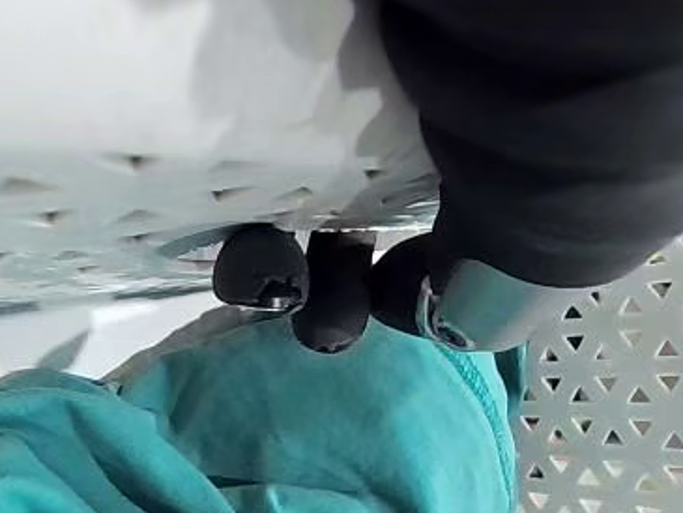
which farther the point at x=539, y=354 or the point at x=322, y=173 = The point at x=539, y=354.
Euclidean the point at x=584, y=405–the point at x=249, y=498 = 13.0 cm.
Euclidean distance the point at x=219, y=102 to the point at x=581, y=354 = 18.5 cm.
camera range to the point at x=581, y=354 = 20.8 cm.
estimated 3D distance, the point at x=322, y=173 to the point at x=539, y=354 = 15.7 cm.
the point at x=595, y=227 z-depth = 6.8 cm.
